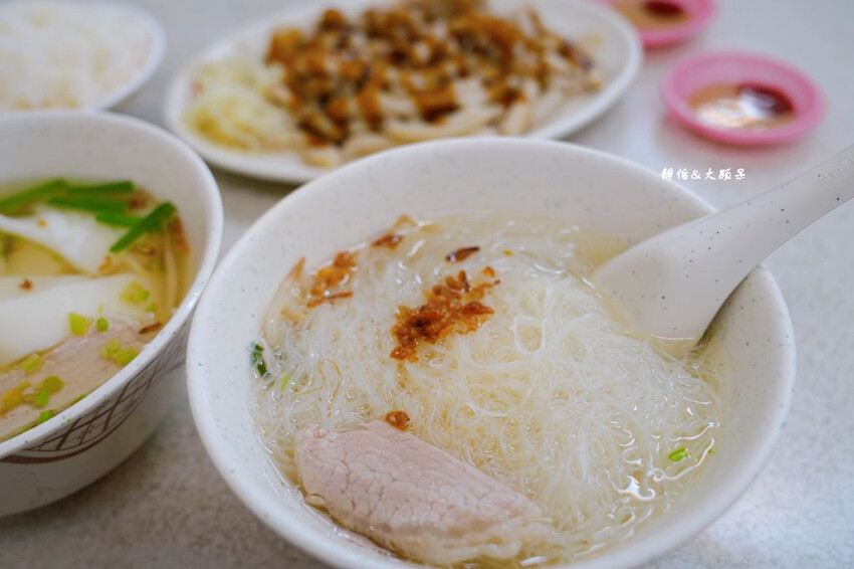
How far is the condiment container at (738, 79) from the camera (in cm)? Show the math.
Edge pixels: (661, 98), (823, 98)
Physical size ≈ 8.3 cm
Size in the image = 823 − 661 = 162 px
Focal length ≈ 880 px
Depth = focal length × physical size / size in the image = 880 × 8.3 / 162 = 45.1 cm
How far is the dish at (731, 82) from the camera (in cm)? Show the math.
Edge pixels: (661, 98), (823, 98)
Physical size ≈ 8.3 cm
Size in the image = 823 − 661 = 162 px
Depth = focal length × physical size / size in the image = 880 × 8.3 / 162 = 45.1 cm
